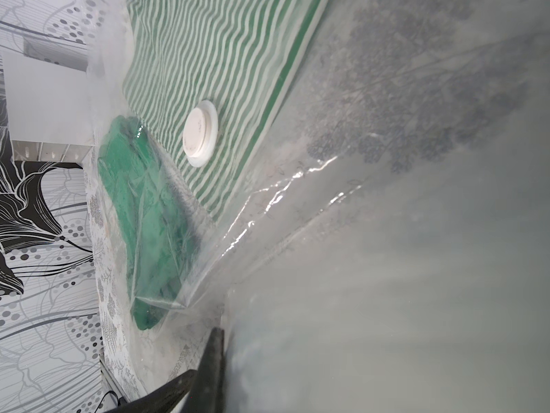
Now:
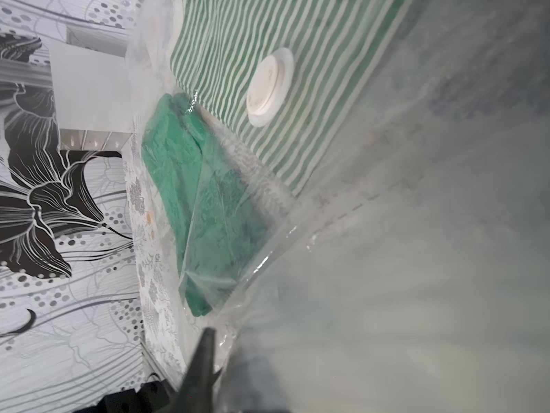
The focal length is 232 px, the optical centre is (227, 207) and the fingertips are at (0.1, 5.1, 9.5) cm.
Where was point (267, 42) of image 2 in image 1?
[198, 91]
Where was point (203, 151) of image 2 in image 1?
[150, 174]
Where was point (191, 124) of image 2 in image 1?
[139, 148]
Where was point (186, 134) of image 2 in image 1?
[135, 156]
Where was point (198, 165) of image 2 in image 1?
[145, 187]
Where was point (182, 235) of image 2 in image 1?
[133, 250]
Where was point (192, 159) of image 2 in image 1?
[141, 181]
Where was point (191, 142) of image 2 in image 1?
[140, 164]
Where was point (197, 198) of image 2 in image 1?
[145, 216]
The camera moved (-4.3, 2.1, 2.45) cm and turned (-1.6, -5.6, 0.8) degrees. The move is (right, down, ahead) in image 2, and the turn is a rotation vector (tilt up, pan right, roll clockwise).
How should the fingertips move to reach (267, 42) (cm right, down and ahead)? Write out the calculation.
In image 1: (198, 91)
Lens distortion: small
Corrected for the turn = (198, 91) rotated by (1.6, 5.6, -0.8) degrees = (219, 84)
Shift in x = 219 - 267 = -48 px
Pixels from centre = 219 - 227 = -8 px
Depth = (focal length × move right - pixels from centre × move ahead) / shift = (232 × (-4.3) - (-8) × 2.45) / (-48) = (-997.6 - (-19.6)) / (-48) = -978 / (-48) = 20.4 cm
Right of the camera ≈ 3.5 cm
Down from the camera ≈ -13.5 cm
Offset = (right, down, depth) - fingertips = (3.5, -13.5, 20.4) - (0.1, 5.1, 9.5) = (3.4, -18.6, 10.9) cm
Would the fingertips close on that exact spot? no
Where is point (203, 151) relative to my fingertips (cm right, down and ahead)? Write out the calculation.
In image 1: (150, 174)
Lens distortion: small
Corrected for the turn = (150, 174) rotated by (1.6, 5.6, -0.8) degrees = (174, 169)
Shift in x = 174 - 203 = -29 px
Pixels from centre = 174 - 227 = -53 px
Depth = (focal length × move right - pixels from centre × move ahead) / shift = (232 × (-4.3) - (-53) × 2.45) / (-29) = (-997.6 - (-129.85)) / (-29) = -867.75 / (-29) = 29.9 cm
Right of the camera ≈ -3.1 cm
Down from the camera ≈ -6.7 cm
Offset = (right, down, depth) - fingertips = (-3.1, -6.7, 29.9) - (0.1, 5.1, 9.5) = (-3.2, -11.8, 20.4) cm
Would the fingertips close on that exact spot? no
